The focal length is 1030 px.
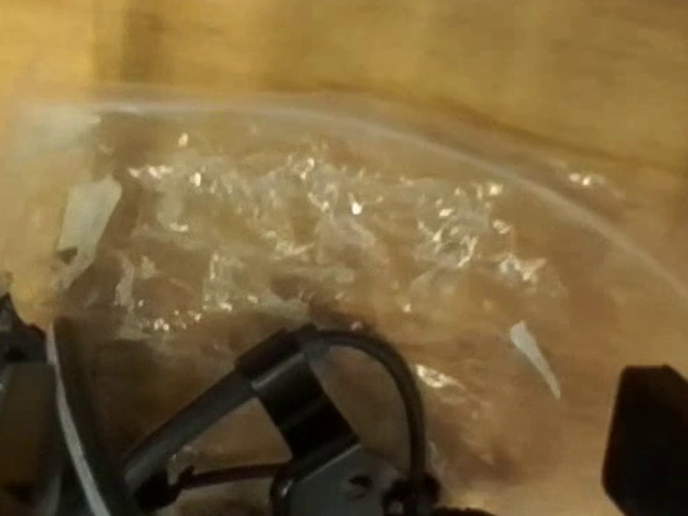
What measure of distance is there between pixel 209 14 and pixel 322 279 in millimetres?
67

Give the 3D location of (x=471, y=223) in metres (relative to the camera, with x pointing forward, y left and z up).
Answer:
(0.228, -0.026, 0.007)

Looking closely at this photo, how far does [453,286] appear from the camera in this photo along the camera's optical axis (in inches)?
9.36

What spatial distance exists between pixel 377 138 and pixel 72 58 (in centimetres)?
7.2

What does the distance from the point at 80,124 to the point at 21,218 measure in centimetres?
3.4

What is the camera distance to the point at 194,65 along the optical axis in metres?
0.226

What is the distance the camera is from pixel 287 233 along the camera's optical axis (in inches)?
9.47

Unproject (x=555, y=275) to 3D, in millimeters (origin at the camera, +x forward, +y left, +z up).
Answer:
(229, -44, -4)

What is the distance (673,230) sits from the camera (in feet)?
0.718

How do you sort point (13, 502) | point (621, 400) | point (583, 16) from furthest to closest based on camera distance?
point (583, 16), point (621, 400), point (13, 502)

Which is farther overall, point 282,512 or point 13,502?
point 282,512

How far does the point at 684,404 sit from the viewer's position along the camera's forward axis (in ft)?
0.499

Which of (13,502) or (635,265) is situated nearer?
(13,502)

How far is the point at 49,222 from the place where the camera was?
0.253 meters

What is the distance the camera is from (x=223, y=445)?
26.7 centimetres

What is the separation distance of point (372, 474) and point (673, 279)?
7.4 centimetres

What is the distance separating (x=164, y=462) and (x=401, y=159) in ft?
0.294

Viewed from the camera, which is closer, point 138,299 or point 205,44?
point 205,44

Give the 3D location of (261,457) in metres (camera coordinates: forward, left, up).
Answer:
(0.267, 0.022, -0.052)

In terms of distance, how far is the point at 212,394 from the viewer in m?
0.237

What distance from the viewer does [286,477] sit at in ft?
0.762

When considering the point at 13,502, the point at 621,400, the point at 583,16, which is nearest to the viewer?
the point at 13,502

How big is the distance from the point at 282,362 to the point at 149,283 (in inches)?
1.76
